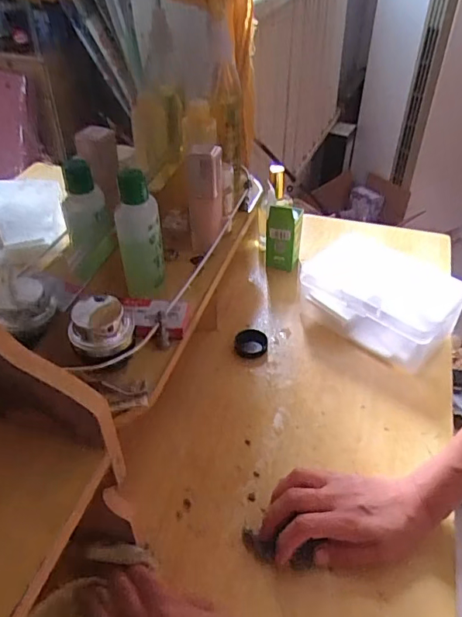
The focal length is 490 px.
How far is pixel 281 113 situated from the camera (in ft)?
4.00

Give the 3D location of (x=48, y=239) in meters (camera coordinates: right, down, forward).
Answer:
(-0.247, -0.092, 0.692)

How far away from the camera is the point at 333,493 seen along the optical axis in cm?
40.3

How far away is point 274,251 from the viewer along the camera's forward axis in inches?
26.92

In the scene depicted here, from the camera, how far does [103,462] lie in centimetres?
29.4

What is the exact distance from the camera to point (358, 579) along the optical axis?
387 mm

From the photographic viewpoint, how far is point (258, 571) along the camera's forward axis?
391mm

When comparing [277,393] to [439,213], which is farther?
[439,213]

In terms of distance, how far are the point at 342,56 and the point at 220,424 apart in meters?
1.40

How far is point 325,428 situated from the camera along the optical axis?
1.650 ft

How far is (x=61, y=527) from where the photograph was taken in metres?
0.26

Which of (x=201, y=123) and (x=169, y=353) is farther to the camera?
(x=201, y=123)

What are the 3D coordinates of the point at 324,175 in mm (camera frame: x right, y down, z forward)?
(306, -429, 1638)

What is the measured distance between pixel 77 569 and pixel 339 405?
29.4 centimetres

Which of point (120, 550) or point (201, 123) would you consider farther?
point (201, 123)

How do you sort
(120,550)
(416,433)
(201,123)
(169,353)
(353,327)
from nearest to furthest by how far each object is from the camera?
(120,550), (169,353), (416,433), (201,123), (353,327)

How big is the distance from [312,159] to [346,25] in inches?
15.86

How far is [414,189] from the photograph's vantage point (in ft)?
5.38

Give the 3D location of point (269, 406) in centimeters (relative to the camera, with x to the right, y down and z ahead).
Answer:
(4.1, 10.5, 52.2)

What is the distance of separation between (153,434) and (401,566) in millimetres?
249

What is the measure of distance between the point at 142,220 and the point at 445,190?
155.6cm

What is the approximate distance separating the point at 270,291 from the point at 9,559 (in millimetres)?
475

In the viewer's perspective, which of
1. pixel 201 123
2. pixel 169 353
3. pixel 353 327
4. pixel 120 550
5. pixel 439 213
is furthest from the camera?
pixel 439 213
